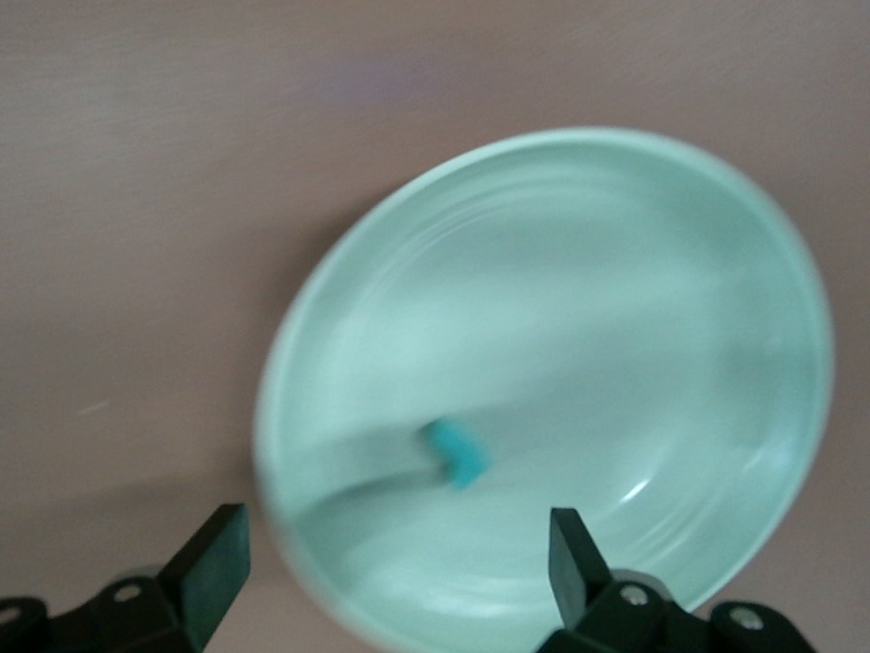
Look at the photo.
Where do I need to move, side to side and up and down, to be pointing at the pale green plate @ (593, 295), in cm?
right 6.7 centimetres and up 6.8 centimetres
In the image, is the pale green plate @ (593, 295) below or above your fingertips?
above
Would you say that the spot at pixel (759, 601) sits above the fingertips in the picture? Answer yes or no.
no
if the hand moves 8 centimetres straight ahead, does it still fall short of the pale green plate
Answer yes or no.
no
